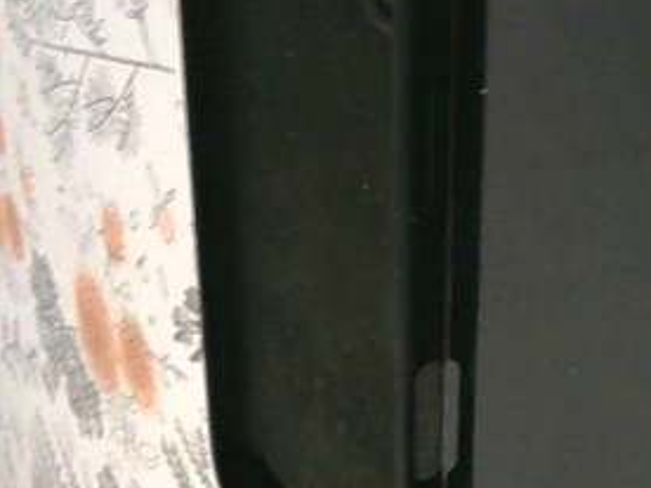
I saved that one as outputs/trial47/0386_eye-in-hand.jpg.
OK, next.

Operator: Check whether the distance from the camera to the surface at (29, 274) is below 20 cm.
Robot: no
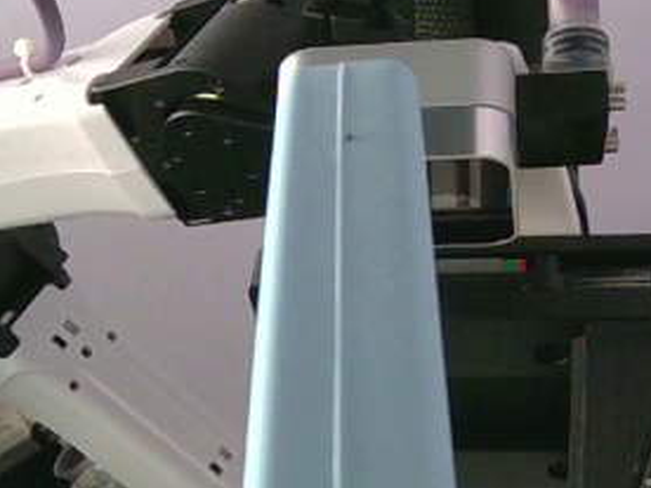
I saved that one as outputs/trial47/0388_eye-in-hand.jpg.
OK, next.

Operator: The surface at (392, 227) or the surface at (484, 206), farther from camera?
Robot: the surface at (484, 206)
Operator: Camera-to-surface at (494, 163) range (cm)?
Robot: 17.5 cm
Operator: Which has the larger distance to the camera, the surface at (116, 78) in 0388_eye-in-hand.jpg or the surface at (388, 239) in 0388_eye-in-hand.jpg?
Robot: the surface at (116, 78) in 0388_eye-in-hand.jpg
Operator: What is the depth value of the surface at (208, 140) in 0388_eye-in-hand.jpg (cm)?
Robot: 31.2 cm
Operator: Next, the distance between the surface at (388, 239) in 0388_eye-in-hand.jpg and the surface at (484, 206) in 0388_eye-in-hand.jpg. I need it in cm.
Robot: 9.6 cm
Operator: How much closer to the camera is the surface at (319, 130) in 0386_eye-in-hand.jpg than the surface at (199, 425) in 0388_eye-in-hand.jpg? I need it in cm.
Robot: 36.5 cm
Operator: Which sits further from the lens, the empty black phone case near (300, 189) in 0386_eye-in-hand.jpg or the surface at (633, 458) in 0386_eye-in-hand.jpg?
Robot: the empty black phone case near (300, 189) in 0386_eye-in-hand.jpg
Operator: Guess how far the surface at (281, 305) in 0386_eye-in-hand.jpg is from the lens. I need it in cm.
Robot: 18.7 cm
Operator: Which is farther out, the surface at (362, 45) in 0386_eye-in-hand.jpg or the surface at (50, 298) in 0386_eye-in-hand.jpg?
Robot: the surface at (50, 298) in 0386_eye-in-hand.jpg
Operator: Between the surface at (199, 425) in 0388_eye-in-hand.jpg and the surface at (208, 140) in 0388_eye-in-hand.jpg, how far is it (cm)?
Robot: 25.3 cm
